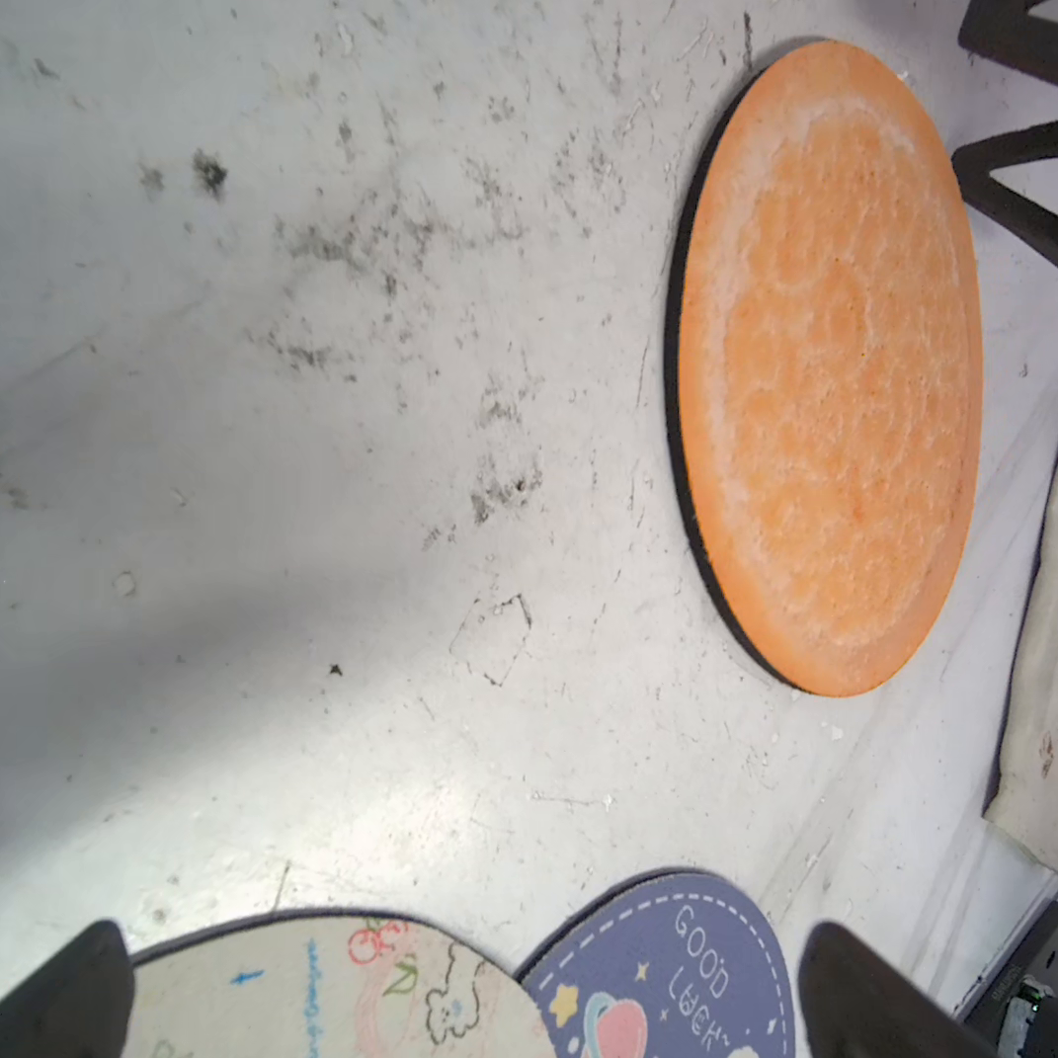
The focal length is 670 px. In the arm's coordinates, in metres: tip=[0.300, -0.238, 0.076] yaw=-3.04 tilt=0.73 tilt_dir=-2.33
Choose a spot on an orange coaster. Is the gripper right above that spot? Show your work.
Orange coaster: pixel (822, 366)
Spot straight below the gripper: (327, 827)
Error right in the image ≈ 0.175 m
Error up in the image ≈ 0.117 m
Image right, in the arm's axes = (cos(yaw), sin(yaw)) = (cos(-3.04), sin(-3.04)) = (-0.995, -0.101)
Image up, in the arm's axes = (-sin(yaw), cos(yaw)) = (0.101, -0.995)
Move = error right * image right + error up * image up = 0.175 * (-0.995, -0.101) + 0.117 * (0.101, -0.995) = (-0.162, -0.134) m
Target = tip + move = (0.300, -0.238) + (-0.162, -0.134) = (0.138, -0.372) m
Distance to move = sqrt((-0.162)^2 + (-0.134)^2) = 0.210 m
Lined up (within 0.02 m)? 0.210 >= 0.02, so no
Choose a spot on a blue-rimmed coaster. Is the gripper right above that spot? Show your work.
Blue-rimmed coaster: pixel (658, 984)
Spot straight below the gripper: (327, 827)
Error right in the image ≈ 0.108 m
Error up in the image ≈ -0.069 m
Image right, in the arm's axes = (cos(yaw), sin(yaw)) = (cos(-3.04), sin(-3.04)) = (-0.995, -0.101)
Image up, in the arm's axes = (-sin(yaw), cos(yaw)) = (0.101, -0.995)
Move = error right * image right + error up * image up = 0.108 * (-0.995, -0.101) + (-0.069) * (0.101, -0.995) = (-0.114, 0.058) m
Target = tip + move = (0.300, -0.238) + (-0.114, 0.058) = (0.186, -0.180) m
Distance to move = sqrt((-0.114)^2 + 0.058^2) = 0.128 m
Lined up (within 0.02 m)? 0.128 >= 0.02, so no
